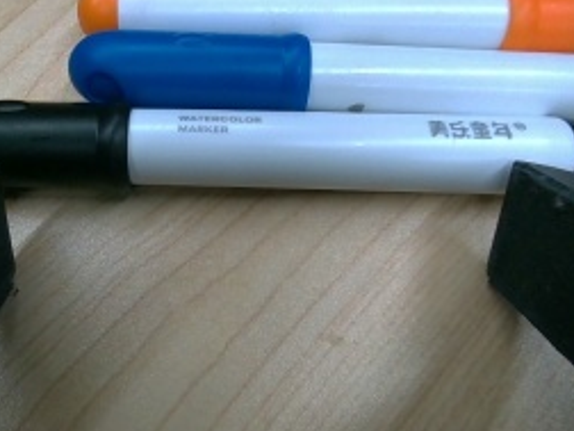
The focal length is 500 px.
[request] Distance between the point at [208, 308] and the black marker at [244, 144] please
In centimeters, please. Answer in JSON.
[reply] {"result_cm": 3.1}
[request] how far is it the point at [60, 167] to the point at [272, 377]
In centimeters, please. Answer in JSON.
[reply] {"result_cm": 5.4}
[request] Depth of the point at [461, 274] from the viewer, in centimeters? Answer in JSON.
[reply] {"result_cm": 10.3}
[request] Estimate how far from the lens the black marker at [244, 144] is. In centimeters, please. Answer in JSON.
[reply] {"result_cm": 8.8}
